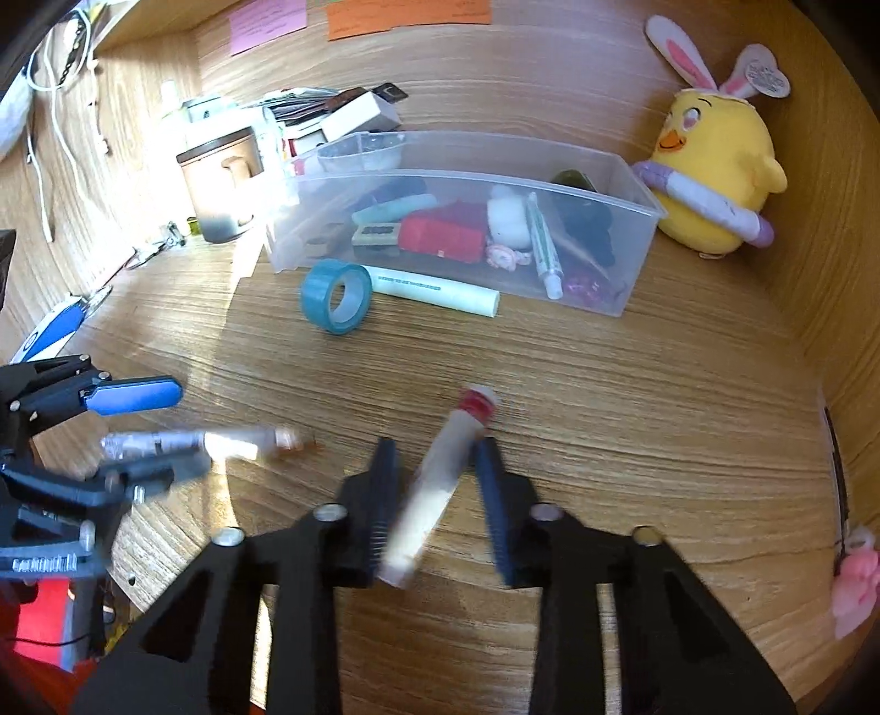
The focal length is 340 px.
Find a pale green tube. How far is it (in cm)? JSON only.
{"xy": [440, 289], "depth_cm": 18.9}
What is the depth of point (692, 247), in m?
0.243
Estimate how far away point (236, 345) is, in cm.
18.7
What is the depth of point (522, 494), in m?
0.085
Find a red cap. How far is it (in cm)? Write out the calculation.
Location: (477, 404)
Edge pixels: (463, 391), (494, 412)
Apparent size = √((494 - 463)² + (412 - 391)²) = 37 px
True size ≈ 1.6 cm
Depth = focal length × true size / apparent size = 340 × 1.6 / 37 = 14.7 cm
